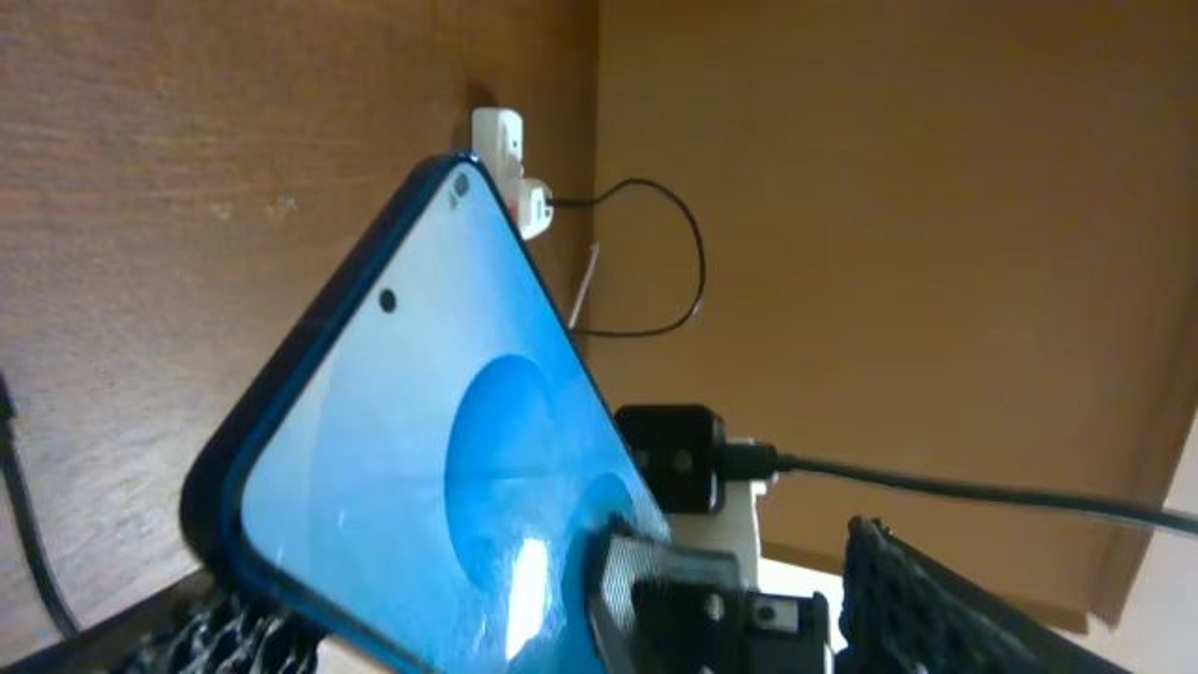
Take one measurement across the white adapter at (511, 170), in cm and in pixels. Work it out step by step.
Actual size: about 11.3 cm
Endpoints: (486, 107), (537, 234)
Size in the image = sqrt((537 - 486)^2 + (234 - 107)^2) = 137 px
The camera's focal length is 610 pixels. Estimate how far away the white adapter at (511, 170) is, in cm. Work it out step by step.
Depth = focal length * actual size / size in the image = 610 * 11.3 / 137 = 50.3 cm
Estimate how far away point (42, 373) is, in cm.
21.5
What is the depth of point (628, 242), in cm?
90.7
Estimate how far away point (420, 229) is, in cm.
9.3
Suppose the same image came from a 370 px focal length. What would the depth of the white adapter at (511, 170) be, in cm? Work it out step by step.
Depth = focal length * actual size / size in the image = 370 * 11.3 / 137 = 30.5 cm
